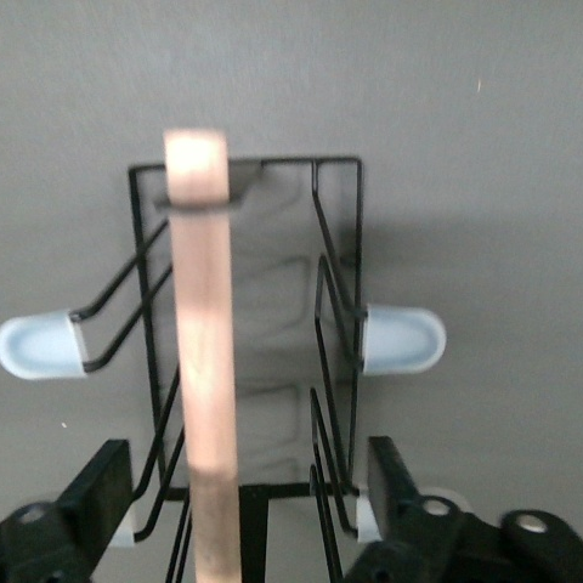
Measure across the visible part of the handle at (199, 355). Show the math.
Physical size ≈ 1.3 cm
Opposite edges: (179, 357), (234, 353)
Size in the image = √((234 - 179)² + (357 - 353)²) = 55 px
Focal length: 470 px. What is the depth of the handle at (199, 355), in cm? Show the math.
Distance = focal length · physical size / size in the image = 470 · 1.3 / 55 = 11.1 cm
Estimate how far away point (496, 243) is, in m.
0.28
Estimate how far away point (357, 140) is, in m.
0.27
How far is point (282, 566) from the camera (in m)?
0.35
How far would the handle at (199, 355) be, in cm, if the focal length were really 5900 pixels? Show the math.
Distance = focal length · physical size / size in the image = 5900 · 1.3 / 55 = 139.5 cm
